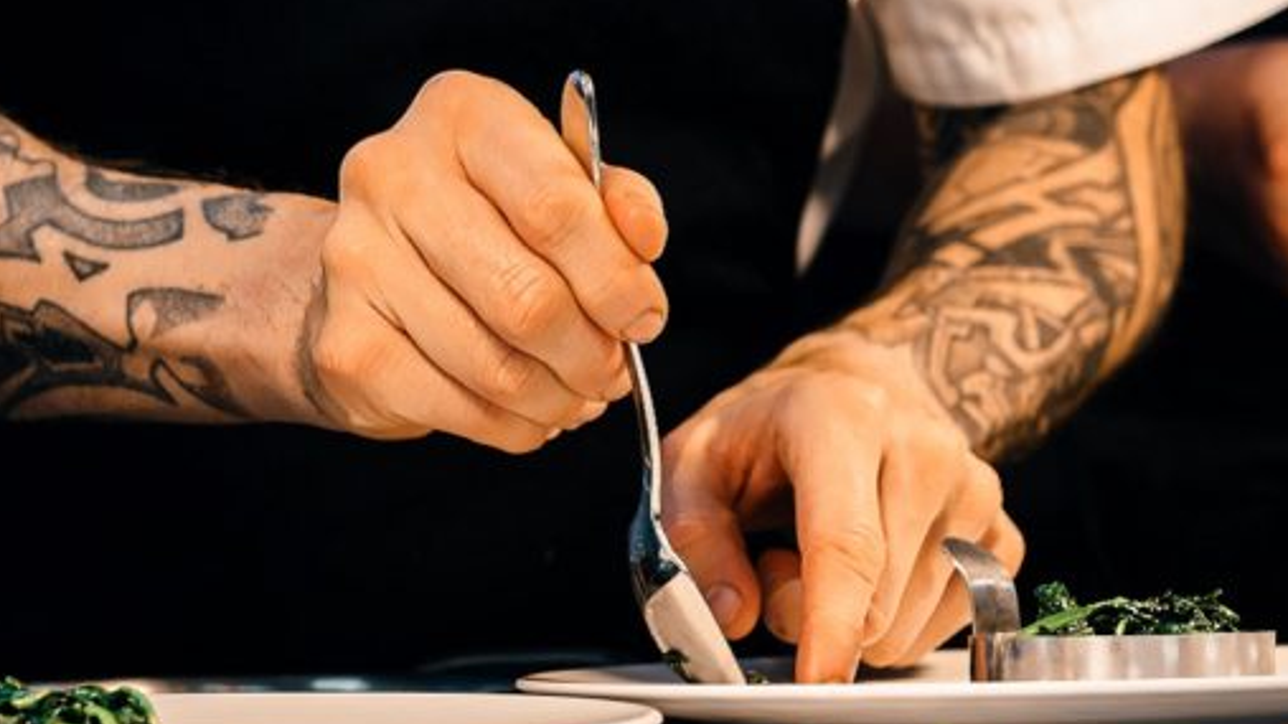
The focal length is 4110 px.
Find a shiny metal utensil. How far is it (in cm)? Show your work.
Pixel: (649, 539)
Edge pixels: (572, 72), (694, 682)
Span in pixels = √((694 − 572)² + (682 − 72)²) = 622 px
True span ≈ 19.3 cm
Distance from the camera = focal length × true span / span in pixels = 4110 × 19.3 / 622 = 127.5 cm
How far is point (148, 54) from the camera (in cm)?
171.7
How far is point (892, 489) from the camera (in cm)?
138.9
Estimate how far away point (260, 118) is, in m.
1.71
